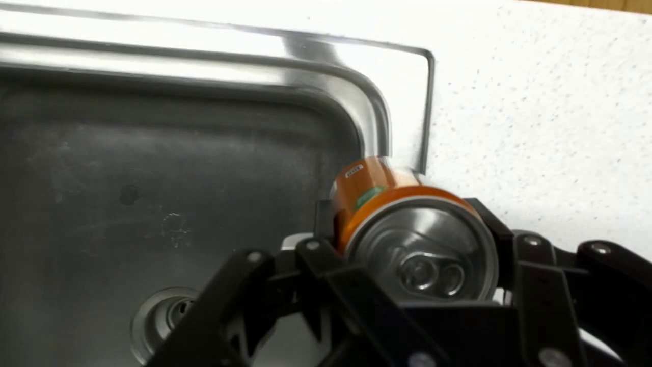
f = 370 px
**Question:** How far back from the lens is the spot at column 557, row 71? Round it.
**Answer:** Approximately 31 cm.

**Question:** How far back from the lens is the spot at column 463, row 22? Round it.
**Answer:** Approximately 29 cm.

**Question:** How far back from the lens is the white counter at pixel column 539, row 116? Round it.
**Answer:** Approximately 31 cm.

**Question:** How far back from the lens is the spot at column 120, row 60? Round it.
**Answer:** Approximately 26 cm.

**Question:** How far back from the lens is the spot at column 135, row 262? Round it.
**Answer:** Approximately 31 cm.

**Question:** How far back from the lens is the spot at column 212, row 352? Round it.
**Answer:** Approximately 8 cm.

